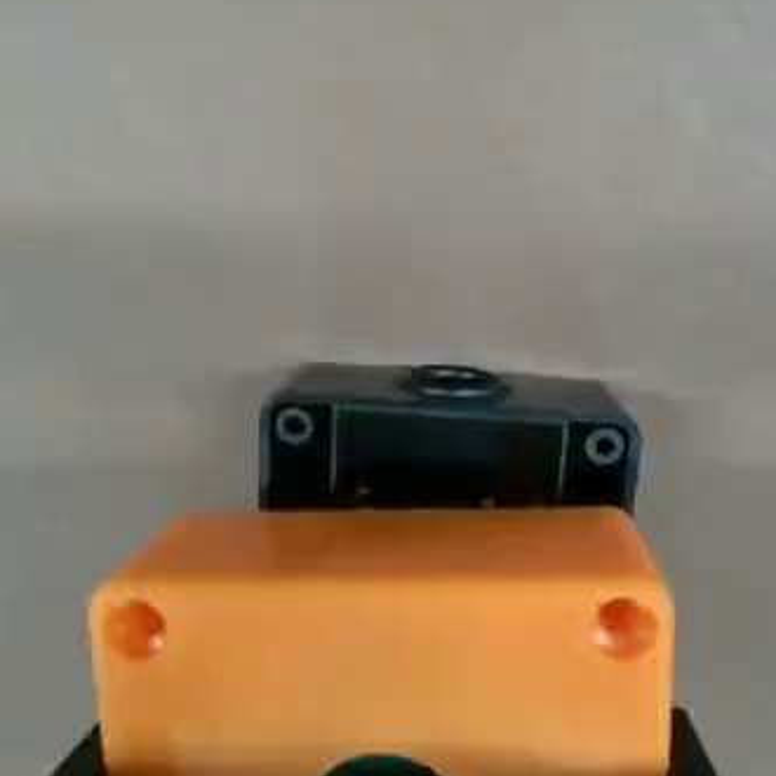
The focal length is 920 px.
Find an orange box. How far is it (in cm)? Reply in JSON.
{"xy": [483, 654], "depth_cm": 11.7}
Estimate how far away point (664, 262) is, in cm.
18.9
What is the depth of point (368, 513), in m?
0.151
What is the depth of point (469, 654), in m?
0.117
